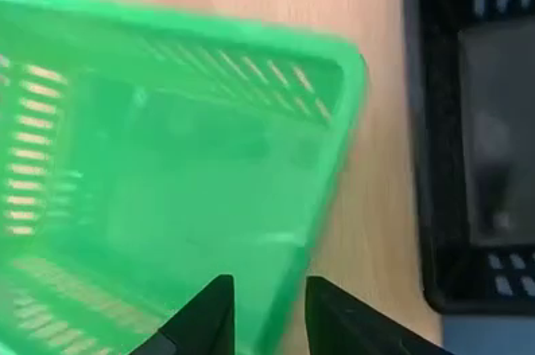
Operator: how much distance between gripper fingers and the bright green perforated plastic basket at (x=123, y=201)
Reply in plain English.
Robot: The bright green perforated plastic basket at (x=123, y=201) sits 4.6 in from the gripper's fingertips.
